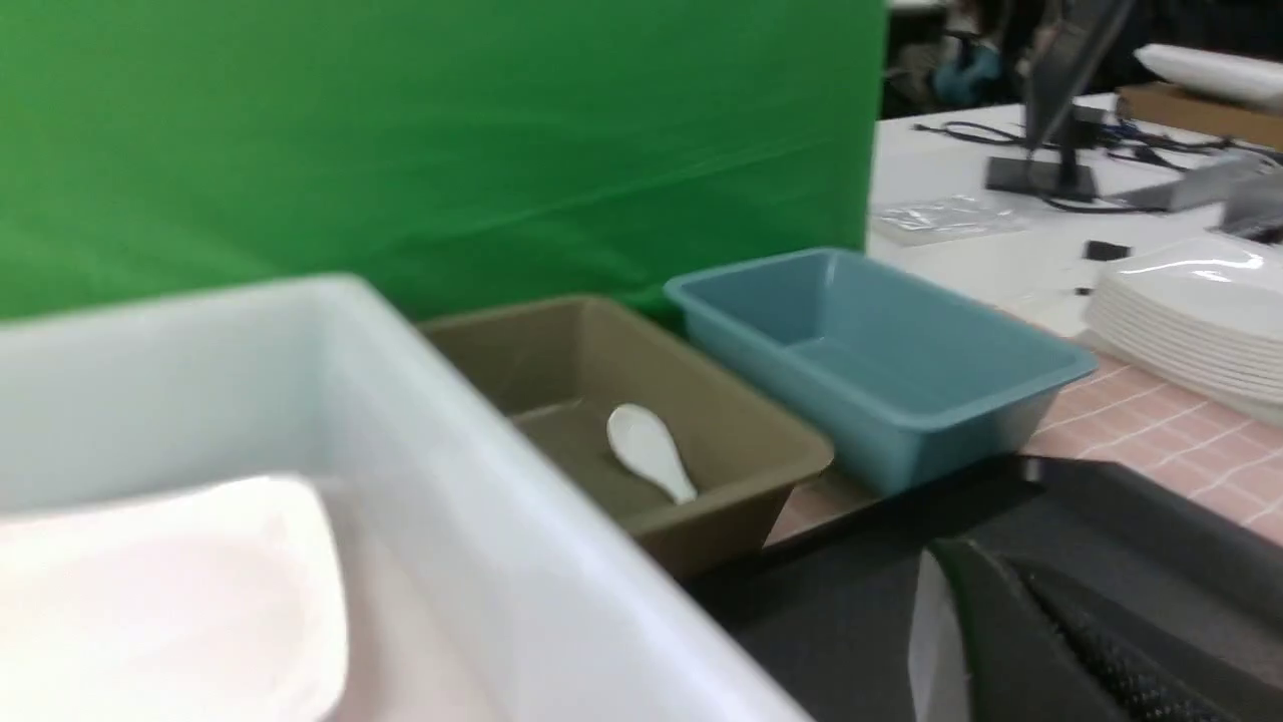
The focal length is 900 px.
Query: If I pad the canvas so the big white bin @ (188, 389) ends up centred, which side needs the extra padding, right or left?
Result: left
Query: With columns numbered from the right edge, is the column shift that would bring the blue bin @ (919, 374) to the centre negative or positive?
Result: positive
Query: Would the large white plate @ (175, 618) get closer to the centre if the camera's view shifted right?
Result: no
